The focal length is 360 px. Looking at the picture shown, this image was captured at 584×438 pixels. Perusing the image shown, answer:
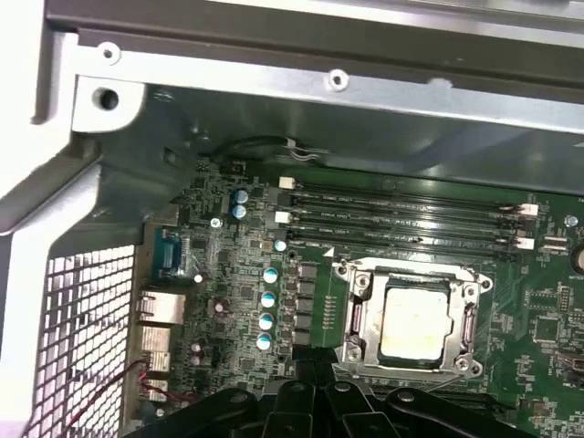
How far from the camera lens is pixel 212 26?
0.078 metres

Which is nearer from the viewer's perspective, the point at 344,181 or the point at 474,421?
the point at 474,421

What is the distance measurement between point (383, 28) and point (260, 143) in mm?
99

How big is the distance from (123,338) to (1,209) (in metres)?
0.126

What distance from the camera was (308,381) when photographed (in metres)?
0.117

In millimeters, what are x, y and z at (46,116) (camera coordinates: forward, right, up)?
(79, -54, 24)

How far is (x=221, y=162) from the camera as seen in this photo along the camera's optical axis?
0.751 feet

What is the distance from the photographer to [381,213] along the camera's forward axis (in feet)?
0.760

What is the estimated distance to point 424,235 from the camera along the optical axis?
233 mm

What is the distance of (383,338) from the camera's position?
226mm

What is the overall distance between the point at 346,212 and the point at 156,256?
0.395 ft

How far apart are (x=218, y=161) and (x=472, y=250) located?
6.76 inches

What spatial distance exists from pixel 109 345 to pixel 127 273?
0.036m

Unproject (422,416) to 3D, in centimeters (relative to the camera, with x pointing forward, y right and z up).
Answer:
(10.0, 3.7, -5.4)

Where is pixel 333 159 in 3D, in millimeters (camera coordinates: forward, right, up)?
(222, 26, 39)

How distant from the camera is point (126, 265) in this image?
0.185 metres

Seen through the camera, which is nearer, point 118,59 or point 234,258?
point 118,59

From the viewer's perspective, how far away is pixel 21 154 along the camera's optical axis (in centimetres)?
7.9

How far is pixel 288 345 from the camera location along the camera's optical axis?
0.232 metres

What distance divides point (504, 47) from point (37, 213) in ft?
0.393

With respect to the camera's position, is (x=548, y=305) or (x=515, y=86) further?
(x=548, y=305)
